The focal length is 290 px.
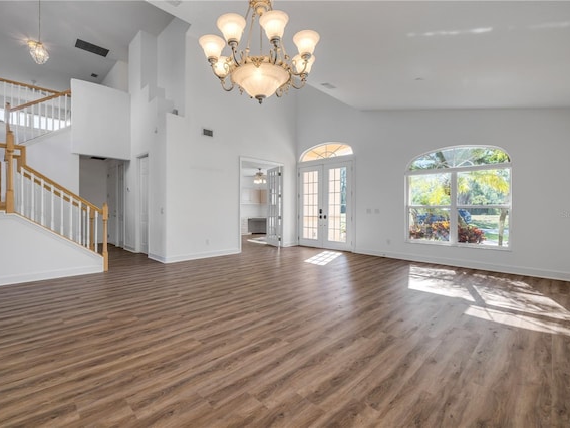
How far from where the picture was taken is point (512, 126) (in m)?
5.34

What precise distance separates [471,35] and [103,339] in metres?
4.49

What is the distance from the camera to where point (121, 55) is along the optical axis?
8.10 metres

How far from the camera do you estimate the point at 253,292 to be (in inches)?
155

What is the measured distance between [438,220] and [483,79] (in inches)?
120

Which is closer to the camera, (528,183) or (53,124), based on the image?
(528,183)

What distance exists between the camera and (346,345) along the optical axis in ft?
8.17

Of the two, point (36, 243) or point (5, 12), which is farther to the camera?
point (5, 12)

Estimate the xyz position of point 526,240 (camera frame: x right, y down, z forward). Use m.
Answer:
(4.25, 0.47, 5.25)

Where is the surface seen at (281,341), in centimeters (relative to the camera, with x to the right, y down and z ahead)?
(-3, 111, 254)

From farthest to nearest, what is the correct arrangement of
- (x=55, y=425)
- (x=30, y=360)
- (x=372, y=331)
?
(x=372, y=331), (x=30, y=360), (x=55, y=425)

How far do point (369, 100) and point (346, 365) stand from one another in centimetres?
521

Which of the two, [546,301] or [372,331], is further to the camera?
[546,301]

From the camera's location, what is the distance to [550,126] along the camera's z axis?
5.02 meters

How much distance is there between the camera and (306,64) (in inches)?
118

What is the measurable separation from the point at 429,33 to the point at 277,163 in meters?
5.34

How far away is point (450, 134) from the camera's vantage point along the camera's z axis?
6.00 metres

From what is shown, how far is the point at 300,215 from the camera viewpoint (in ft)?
28.4

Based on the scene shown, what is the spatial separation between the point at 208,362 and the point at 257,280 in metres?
2.42

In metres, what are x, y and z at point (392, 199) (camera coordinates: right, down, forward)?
(2.48, -0.34, 6.76)

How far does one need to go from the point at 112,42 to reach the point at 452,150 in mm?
8689

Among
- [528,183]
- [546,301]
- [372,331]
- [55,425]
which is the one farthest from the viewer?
[528,183]

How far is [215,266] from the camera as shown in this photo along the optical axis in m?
5.58
